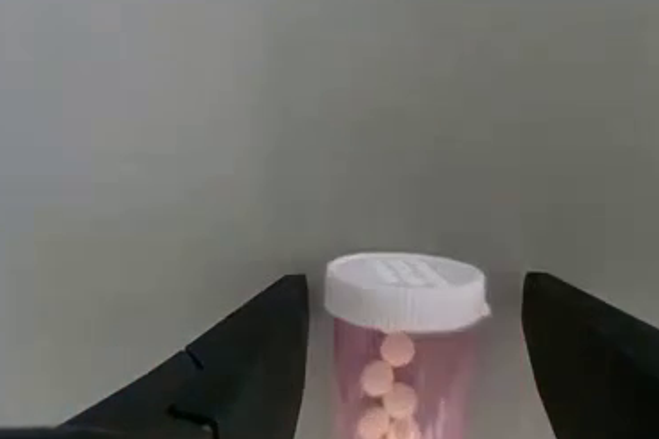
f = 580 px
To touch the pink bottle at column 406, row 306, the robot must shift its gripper 0.5 centimeters left, 1.1 centimeters up and 1.9 centimeters back.
